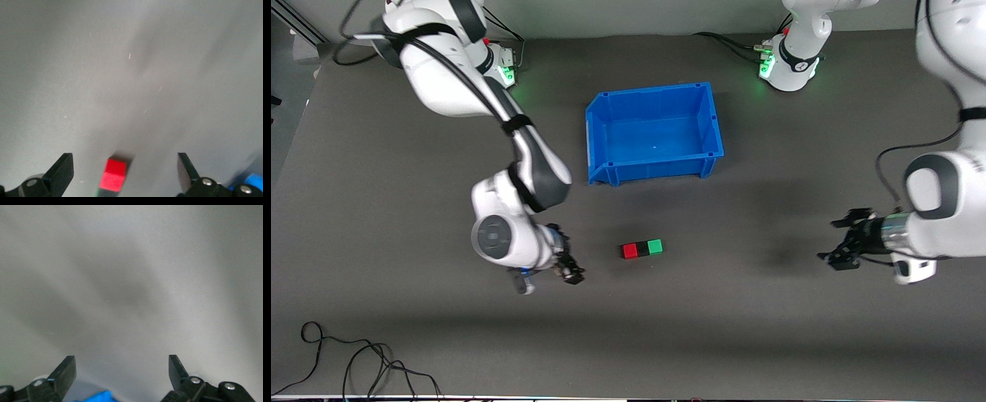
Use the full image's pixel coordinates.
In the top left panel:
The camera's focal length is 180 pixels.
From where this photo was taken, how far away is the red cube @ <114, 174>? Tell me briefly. 29.2 centimetres.
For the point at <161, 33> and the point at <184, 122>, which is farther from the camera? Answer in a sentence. The more distant is the point at <184, 122>.
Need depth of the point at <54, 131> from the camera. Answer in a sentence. I'd estimate 30.8 centimetres.
